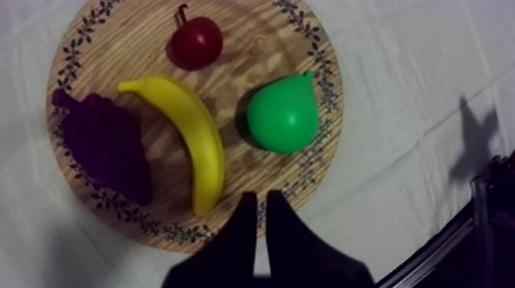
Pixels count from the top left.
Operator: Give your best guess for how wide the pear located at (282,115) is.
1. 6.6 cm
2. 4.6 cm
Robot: 1
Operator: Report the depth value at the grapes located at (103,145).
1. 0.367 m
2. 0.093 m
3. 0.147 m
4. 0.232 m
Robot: 4
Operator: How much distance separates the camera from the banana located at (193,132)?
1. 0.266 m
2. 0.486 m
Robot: 1
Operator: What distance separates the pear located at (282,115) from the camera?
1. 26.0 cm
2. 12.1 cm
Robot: 1
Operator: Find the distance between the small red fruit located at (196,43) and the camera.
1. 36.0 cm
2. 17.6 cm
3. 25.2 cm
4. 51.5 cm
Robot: 3
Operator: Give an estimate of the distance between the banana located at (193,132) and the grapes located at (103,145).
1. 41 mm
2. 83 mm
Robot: 2
